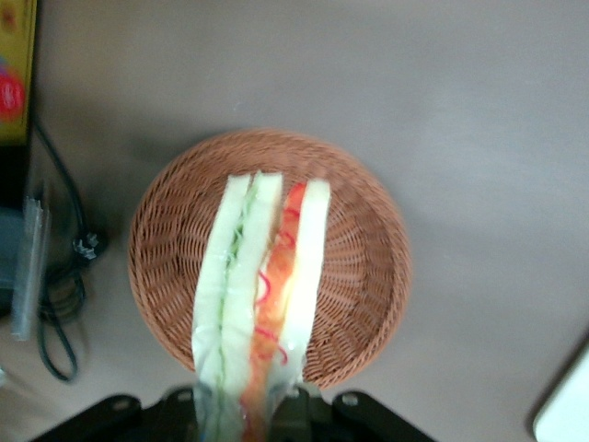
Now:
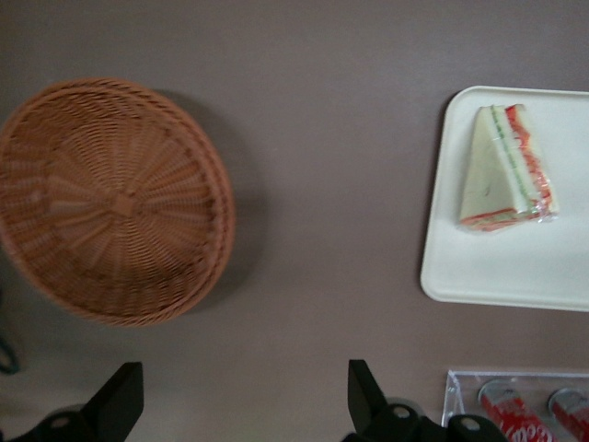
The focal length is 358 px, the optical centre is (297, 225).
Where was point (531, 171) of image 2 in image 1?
out of view
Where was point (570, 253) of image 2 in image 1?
out of view
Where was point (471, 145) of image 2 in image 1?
out of view
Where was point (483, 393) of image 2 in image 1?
out of view
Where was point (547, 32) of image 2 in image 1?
out of view
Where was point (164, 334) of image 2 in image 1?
hidden
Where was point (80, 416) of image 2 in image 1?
on the gripper
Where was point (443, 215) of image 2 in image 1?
out of view
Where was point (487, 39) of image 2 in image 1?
out of view
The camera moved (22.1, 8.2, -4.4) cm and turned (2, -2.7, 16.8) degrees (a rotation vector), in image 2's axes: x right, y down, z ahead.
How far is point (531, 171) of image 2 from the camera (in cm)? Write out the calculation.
In image 1: out of view, so can't triangulate
Depth by eye ~ 35.1 cm
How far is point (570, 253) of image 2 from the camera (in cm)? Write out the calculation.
In image 1: out of view, so can't triangulate
Depth by eye ~ 45.0 cm
